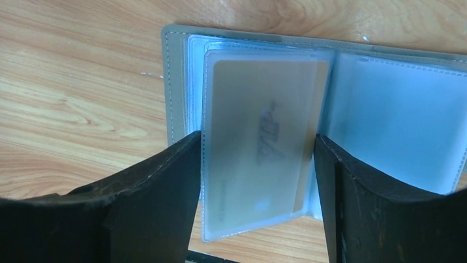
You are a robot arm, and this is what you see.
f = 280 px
### is the card holder near [393, 100] left of the jaws
Options: No | Yes
No

### How far is the tan credit card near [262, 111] from me, looking through this camera?
Options: 1.1 inches | 1.9 inches | 5.2 inches | 3.1 inches
5.2 inches

